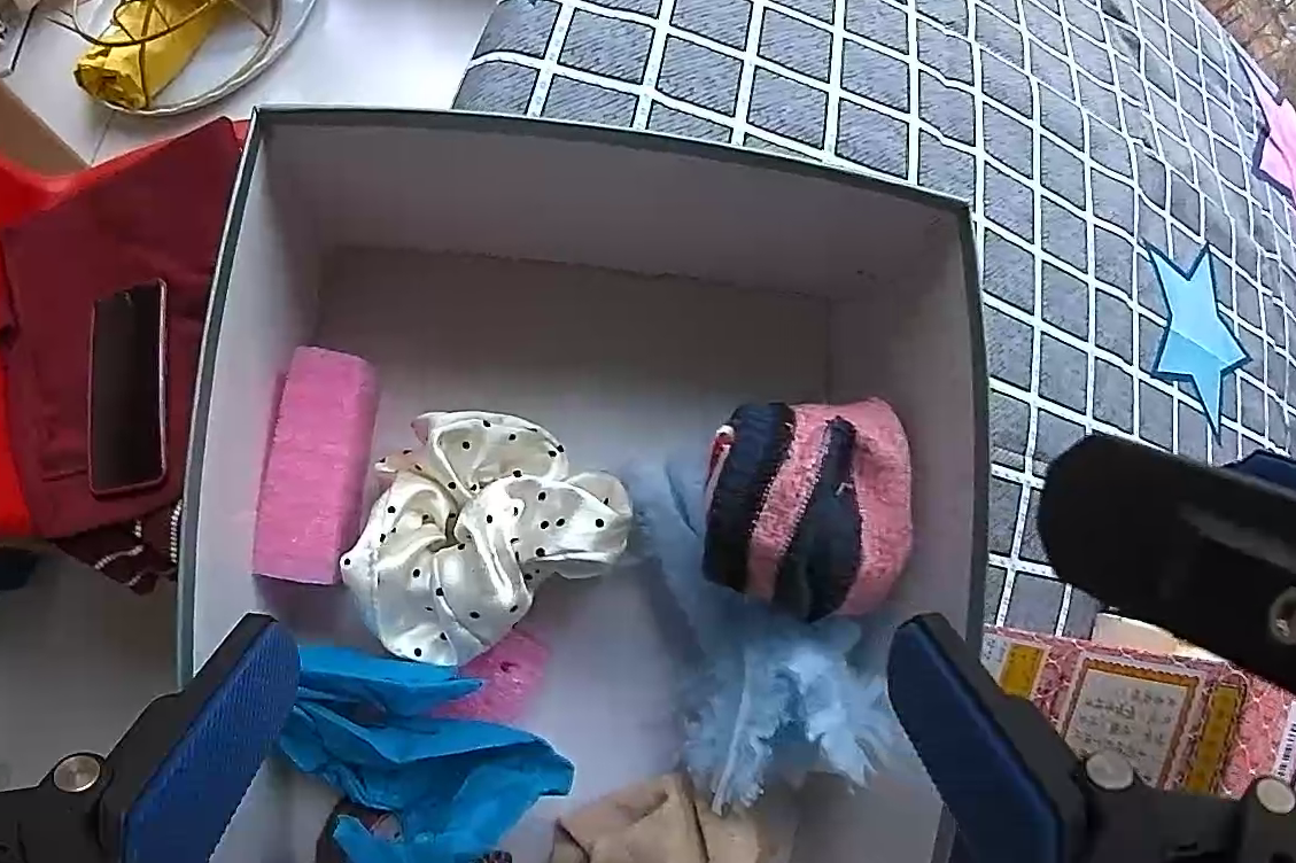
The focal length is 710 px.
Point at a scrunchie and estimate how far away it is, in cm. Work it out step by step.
Location: (484, 510)
Edge pixels: (353, 597), (566, 459)
Apparent span = √((566 - 353)² + (597 - 459)²) = 254 px
Physical span ≈ 7.8 cm
Depth = focal length · physical span / apparent span = 710 · 7.8 / 254 = 21.8 cm
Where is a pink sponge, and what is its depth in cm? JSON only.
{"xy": [312, 484], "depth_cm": 19.0}
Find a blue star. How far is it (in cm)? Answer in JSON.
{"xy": [1193, 359], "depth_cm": 31.1}
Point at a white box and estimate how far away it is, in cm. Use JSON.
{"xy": [612, 287], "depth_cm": 25.8}
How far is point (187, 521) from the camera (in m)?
0.138
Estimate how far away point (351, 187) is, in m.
0.195
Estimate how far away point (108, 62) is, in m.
0.659
